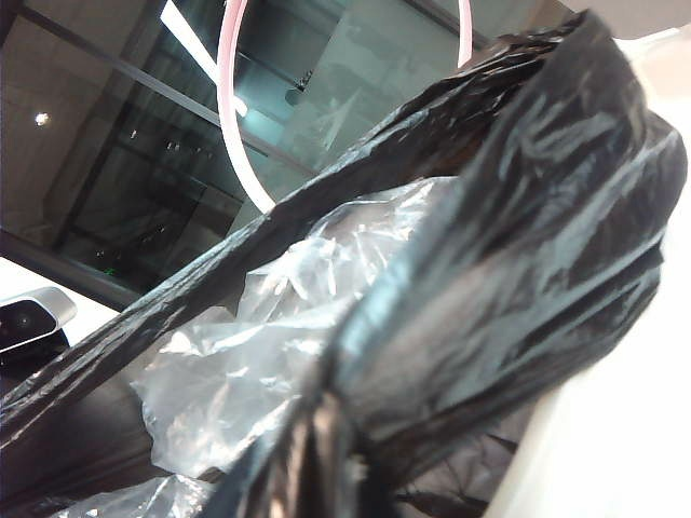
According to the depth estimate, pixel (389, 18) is 2.76 m from the camera.
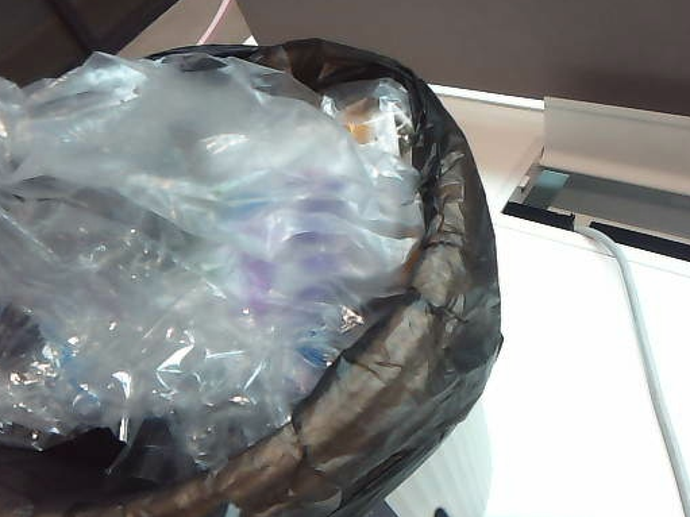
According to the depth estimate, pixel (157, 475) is 0.21 m from the camera.
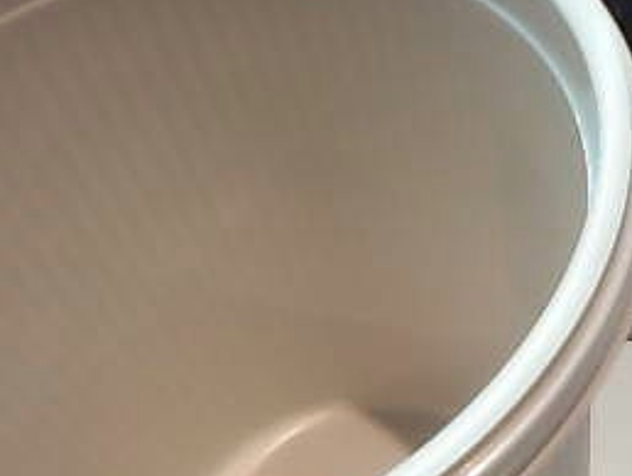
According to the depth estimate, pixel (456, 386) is 0.46 m from the camera.
